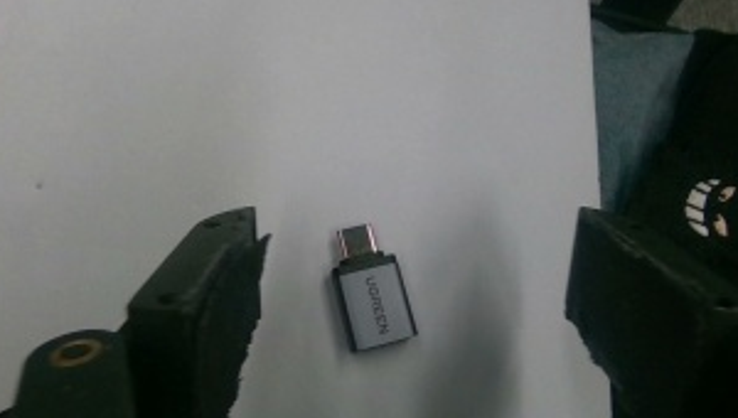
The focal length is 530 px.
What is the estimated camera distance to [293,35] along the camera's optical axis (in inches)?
5.31

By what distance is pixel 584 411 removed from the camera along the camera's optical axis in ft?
0.388

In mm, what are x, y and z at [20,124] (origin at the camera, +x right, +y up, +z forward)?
(-78, 19, 118)

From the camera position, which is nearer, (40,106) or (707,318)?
(707,318)

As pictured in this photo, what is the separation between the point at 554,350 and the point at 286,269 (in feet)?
0.208

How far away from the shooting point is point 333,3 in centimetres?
14.0

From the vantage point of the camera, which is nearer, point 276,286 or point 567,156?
point 276,286

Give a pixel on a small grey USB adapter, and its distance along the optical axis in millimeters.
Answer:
(377, 301), 114 millimeters

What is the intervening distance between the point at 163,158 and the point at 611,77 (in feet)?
0.657

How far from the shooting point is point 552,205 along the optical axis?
132mm

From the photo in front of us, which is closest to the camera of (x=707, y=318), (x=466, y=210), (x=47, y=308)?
(x=707, y=318)

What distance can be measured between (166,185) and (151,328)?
0.062 meters

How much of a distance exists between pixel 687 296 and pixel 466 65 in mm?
88

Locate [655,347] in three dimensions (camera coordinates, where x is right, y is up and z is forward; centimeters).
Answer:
(4.0, -2.0, 7.4)

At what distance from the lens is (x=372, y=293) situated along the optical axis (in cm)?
11.4

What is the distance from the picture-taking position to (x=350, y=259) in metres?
0.117

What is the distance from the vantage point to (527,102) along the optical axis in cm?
14.0

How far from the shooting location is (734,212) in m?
0.207
